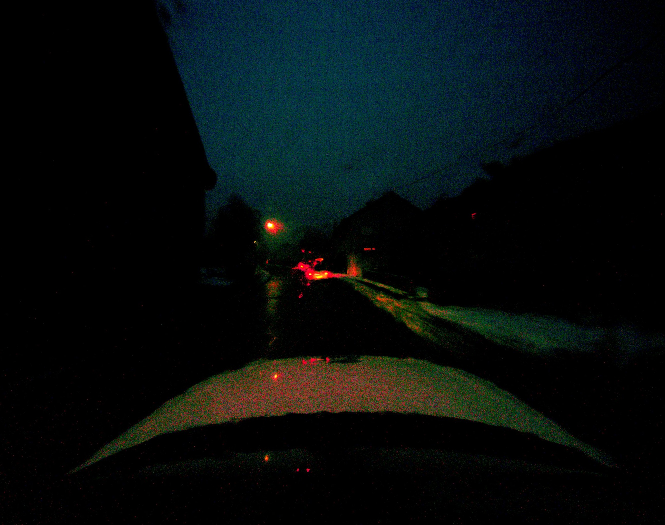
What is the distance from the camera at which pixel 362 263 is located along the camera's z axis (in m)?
23.3

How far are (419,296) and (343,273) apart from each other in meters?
18.5

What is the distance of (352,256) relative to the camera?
26247 mm

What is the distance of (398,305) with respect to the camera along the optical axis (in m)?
8.21

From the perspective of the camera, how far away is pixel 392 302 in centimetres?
857

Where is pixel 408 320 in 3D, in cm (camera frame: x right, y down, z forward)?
(180, 148, 631)

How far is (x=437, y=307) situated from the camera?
300 inches

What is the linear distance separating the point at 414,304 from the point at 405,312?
1540mm

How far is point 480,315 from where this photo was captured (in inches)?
269

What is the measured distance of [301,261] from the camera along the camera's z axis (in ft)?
106

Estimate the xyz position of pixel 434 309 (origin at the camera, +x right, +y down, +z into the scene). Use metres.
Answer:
(2.89, 1.41, 7.34)

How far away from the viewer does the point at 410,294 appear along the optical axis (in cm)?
1064

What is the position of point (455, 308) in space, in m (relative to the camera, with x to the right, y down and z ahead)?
(3.67, 1.47, 7.74)

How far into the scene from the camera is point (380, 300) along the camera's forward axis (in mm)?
9428
